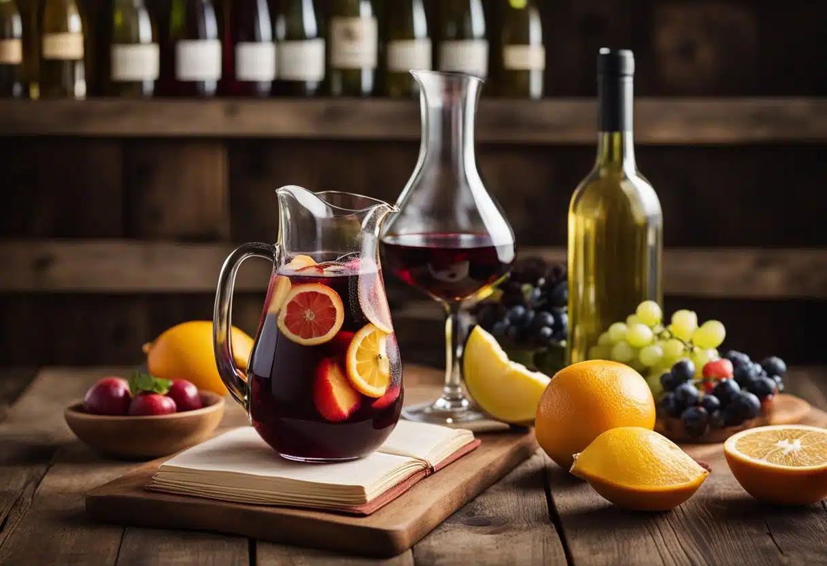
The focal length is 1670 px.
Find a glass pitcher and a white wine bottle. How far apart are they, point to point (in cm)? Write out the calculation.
Glass pitcher: pixel (317, 333), depth ≈ 125.6 cm
White wine bottle: pixel (611, 219), depth ≈ 154.8 cm
Difference across the image ≈ 27.4 cm
Depth difference = 154.8 - 125.6 = 29.2 cm
Distance = √(difference across the image² + depth difference²) = √(27.4² + 29.2²) = 40.0 cm
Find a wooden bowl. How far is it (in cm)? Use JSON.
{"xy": [146, 429], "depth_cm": 137.1}
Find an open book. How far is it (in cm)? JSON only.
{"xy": [311, 482], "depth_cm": 122.0}
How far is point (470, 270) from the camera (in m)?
1.483
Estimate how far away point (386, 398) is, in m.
1.283
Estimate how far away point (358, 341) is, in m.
1.265
